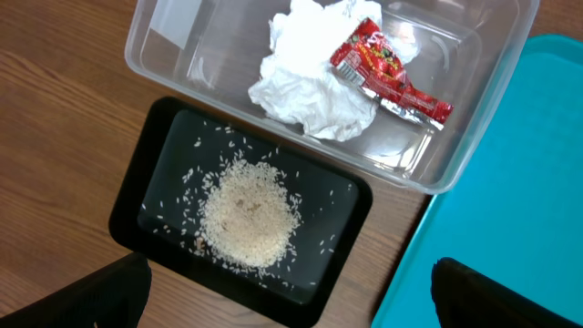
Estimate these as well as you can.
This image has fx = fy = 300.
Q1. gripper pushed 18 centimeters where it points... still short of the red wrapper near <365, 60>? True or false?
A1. True

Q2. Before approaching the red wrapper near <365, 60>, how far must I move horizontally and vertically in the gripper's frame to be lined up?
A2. It's 7.7 centimeters to the right and 3.4 centimeters up.

